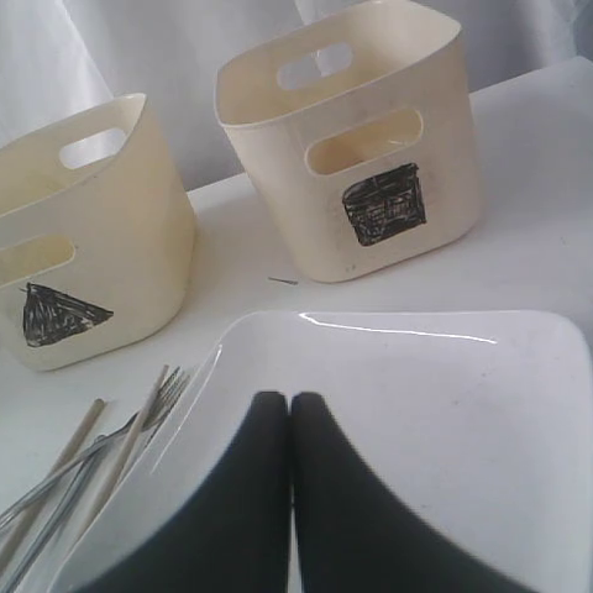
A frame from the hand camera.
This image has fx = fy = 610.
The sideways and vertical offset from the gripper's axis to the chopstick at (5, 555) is 16.2 centimeters left and 21.0 centimeters down.
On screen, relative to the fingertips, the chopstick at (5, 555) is lower.
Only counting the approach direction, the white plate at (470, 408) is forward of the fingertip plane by 17.6 centimeters.
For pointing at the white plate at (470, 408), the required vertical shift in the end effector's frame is down.
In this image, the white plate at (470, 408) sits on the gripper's right.
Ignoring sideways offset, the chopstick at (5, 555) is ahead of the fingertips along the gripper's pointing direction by 18.3 centimeters.
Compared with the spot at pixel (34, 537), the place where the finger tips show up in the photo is higher.
